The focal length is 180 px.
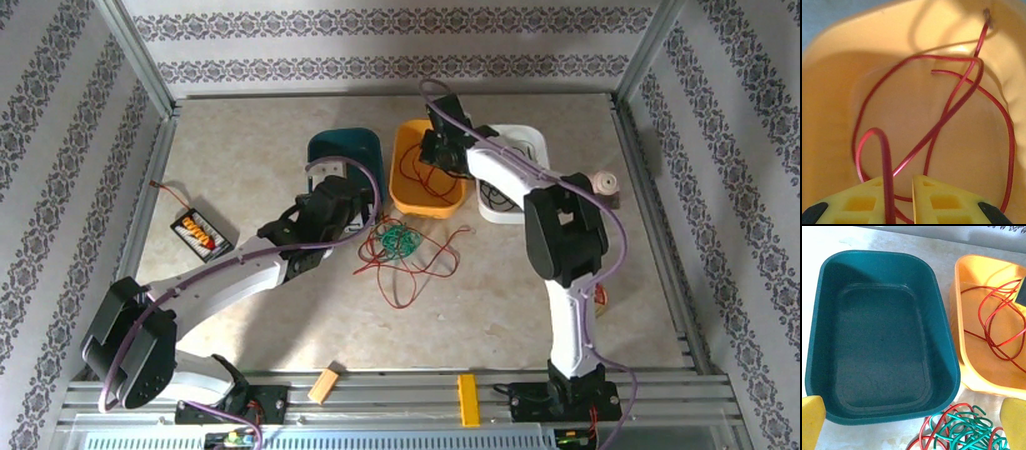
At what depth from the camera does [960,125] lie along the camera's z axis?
0.516 ft

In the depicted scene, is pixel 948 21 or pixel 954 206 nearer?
pixel 954 206

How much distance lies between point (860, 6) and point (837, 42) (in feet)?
0.304

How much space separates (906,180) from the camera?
164 millimetres

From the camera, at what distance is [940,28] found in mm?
138

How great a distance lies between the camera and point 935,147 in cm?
16.1

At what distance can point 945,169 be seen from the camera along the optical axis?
156mm

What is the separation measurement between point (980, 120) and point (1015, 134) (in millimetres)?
28

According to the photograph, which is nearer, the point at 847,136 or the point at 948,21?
the point at 948,21

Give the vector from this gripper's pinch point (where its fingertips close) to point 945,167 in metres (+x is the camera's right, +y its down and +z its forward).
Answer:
(0.032, 0.011, 0.064)

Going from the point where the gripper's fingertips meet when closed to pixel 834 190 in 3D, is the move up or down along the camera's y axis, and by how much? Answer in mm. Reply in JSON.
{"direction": "down", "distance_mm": 31}

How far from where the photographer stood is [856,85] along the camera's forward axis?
0.180 meters

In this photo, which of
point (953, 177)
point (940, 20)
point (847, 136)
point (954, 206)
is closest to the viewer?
point (954, 206)

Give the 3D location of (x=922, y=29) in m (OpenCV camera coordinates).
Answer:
(0.006, -0.062, 0.139)

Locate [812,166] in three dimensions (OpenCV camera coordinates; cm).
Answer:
(-7.9, 4.3, 13.7)

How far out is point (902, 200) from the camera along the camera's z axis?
0.528ft

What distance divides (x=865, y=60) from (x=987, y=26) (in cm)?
10.3

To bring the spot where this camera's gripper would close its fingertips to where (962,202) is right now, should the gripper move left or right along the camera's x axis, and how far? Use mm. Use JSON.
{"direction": "right", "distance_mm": 23}

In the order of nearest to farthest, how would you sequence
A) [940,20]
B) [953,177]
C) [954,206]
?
[954,206] → [940,20] → [953,177]

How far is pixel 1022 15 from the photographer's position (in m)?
0.098

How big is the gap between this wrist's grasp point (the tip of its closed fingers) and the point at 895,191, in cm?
8.2

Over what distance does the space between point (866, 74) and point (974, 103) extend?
10.6 cm

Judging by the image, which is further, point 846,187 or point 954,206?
point 846,187

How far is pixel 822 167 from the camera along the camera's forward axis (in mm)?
146

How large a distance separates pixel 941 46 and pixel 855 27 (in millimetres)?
71

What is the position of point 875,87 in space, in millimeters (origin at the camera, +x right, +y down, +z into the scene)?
(-38, -25, 180)

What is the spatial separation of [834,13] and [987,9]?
0.181 m
